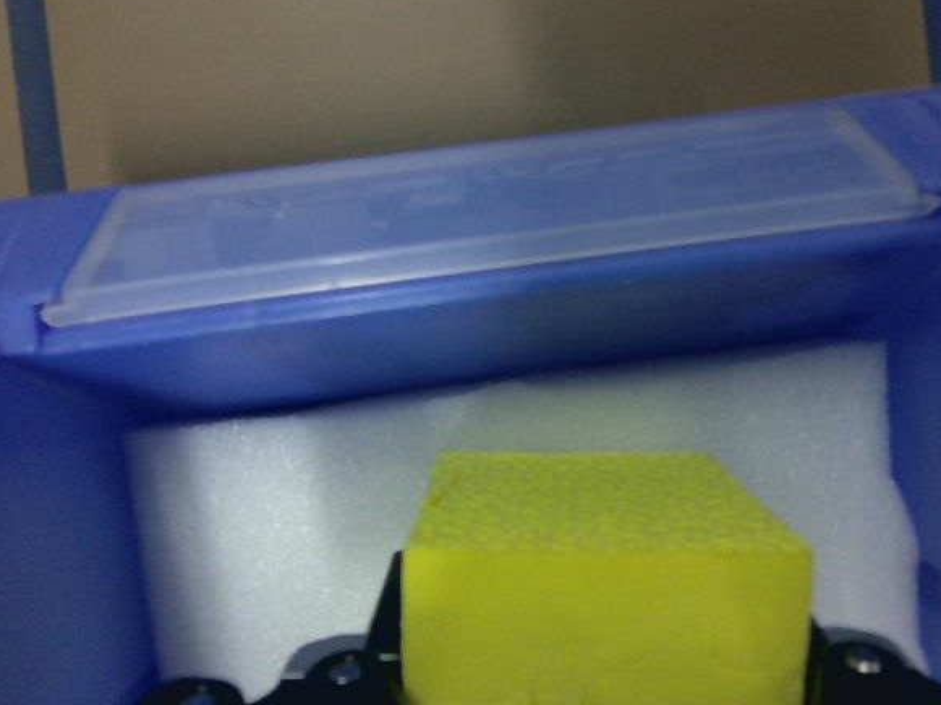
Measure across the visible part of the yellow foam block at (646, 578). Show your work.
Real size ≈ 5.7 cm
Edge pixels: (404, 578), (810, 578)
Size in pixels = 810 - 404 = 406 px
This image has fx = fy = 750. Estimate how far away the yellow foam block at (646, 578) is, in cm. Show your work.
Distance = focal length × real size / size in pixels = 750 × 5.7 / 406 = 10.5 cm
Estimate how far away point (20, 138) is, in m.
0.195
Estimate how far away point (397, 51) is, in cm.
19.8
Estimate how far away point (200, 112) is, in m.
0.197
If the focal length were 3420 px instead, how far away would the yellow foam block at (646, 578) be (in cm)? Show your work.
Distance = focal length × real size / size in pixels = 3420 × 5.7 / 406 = 48.0 cm
